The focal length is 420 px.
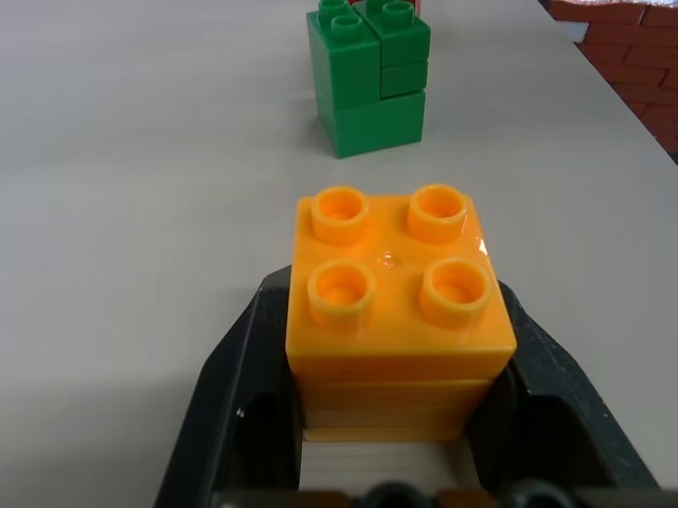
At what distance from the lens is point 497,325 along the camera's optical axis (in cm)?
6.1

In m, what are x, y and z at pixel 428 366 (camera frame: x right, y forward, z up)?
(0.013, 0.061, -0.016)

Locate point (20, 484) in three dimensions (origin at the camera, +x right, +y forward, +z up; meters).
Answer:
(-0.060, 0.079, -0.044)

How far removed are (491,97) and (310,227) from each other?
12.0 cm

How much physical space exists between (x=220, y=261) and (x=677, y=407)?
4.14 inches

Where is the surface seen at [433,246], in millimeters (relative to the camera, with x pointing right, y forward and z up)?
(16, 71, 2)

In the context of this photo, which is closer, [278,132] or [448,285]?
[448,285]

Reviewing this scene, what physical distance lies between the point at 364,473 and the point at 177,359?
1.87 inches

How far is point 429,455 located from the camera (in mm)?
74

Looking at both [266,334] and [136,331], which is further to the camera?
[136,331]

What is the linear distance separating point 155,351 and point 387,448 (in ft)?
0.182

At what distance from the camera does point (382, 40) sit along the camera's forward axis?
11.8 centimetres

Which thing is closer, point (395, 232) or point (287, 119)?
point (395, 232)

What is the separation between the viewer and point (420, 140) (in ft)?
0.473

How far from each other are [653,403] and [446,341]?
52mm

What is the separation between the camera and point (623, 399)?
7.9cm

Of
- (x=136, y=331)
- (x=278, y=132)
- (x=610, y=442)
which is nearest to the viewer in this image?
(x=610, y=442)

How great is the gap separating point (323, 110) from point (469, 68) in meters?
0.074

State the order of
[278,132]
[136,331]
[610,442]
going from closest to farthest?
1. [610,442]
2. [136,331]
3. [278,132]

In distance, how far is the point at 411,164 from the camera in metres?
0.137

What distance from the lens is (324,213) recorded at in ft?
0.244

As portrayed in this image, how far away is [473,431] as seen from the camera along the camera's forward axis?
0.079 meters

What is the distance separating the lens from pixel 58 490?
77mm
